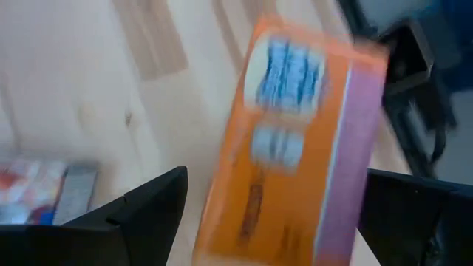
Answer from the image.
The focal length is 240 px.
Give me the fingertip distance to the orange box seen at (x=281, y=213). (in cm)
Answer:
4.6
